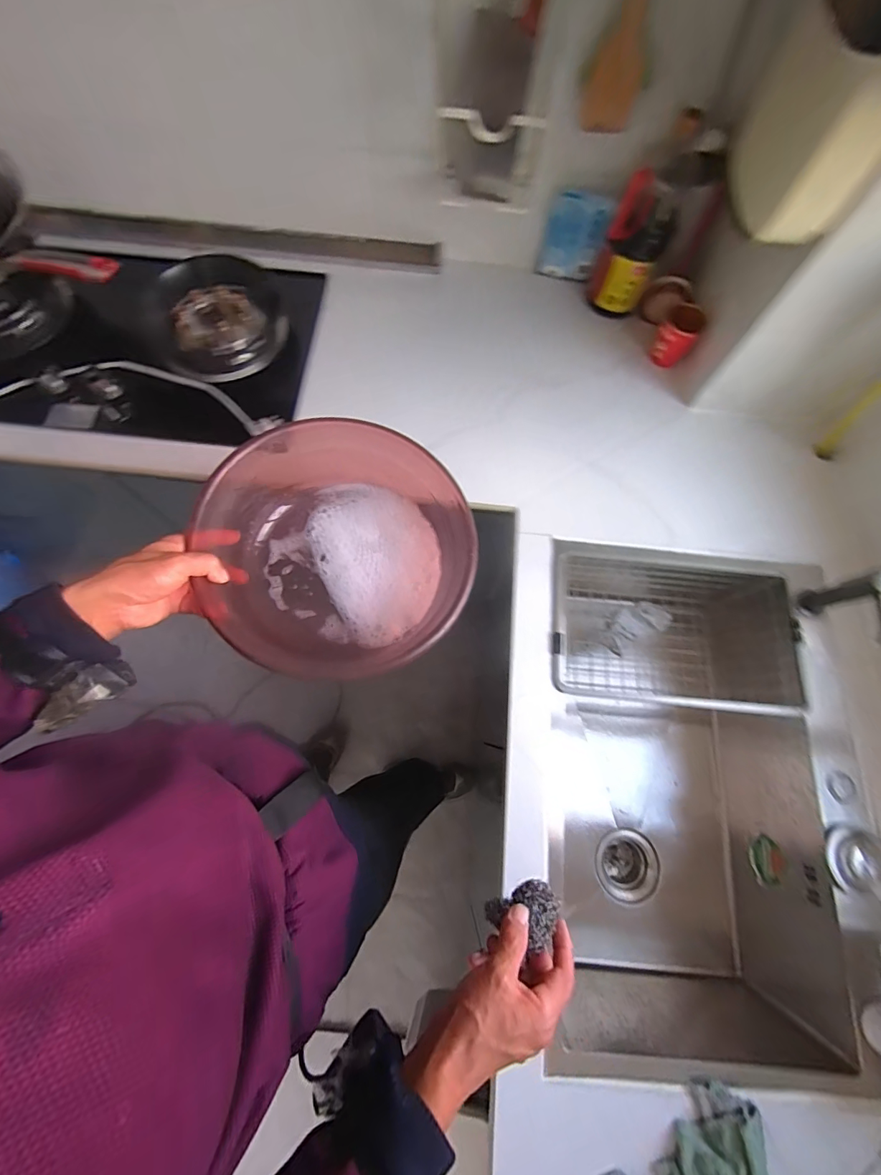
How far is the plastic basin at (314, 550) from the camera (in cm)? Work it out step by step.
Opposite edges: (186, 548), (478, 548)
Physical span ≈ 36.5 cm
Span in pixels = 478 - 186 = 292 px
Focal length ≈ 430 px
Distance = focal length × physical span / span in pixels = 430 × 36.5 / 292 = 53.8 cm
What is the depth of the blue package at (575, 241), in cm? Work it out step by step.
Opposite edges: (587, 191), (561, 279)
Physical span ≈ 17.6 cm
Span in pixels = √((587 - 561)² + (279 - 191)²) = 92 px
Distance = focal length × physical span / span in pixels = 430 × 17.6 / 92 = 82.3 cm
